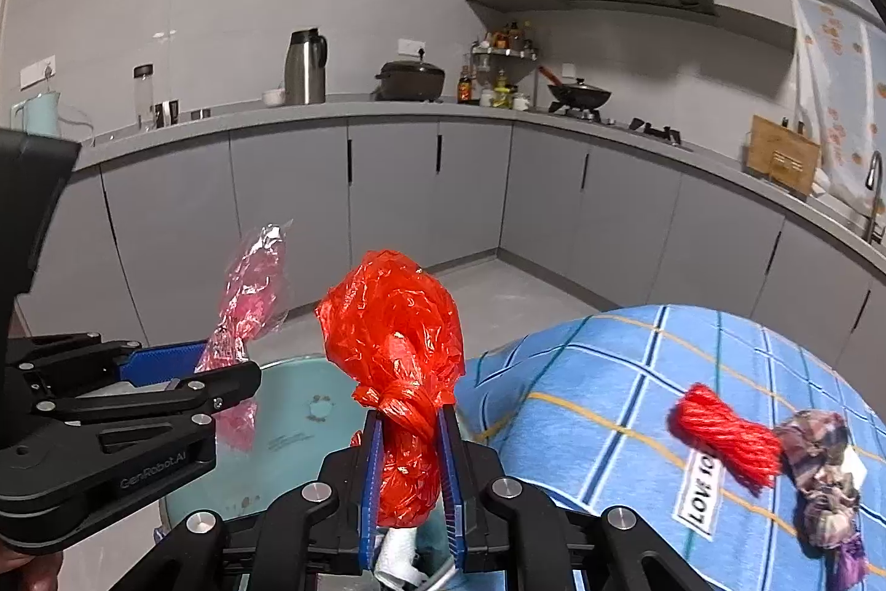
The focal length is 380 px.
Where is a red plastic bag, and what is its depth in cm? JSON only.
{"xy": [391, 327], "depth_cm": 13.1}
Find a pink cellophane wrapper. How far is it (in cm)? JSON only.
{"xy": [254, 302], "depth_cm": 19.2}
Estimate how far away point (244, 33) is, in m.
1.138
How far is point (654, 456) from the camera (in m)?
0.202
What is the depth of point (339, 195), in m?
1.224
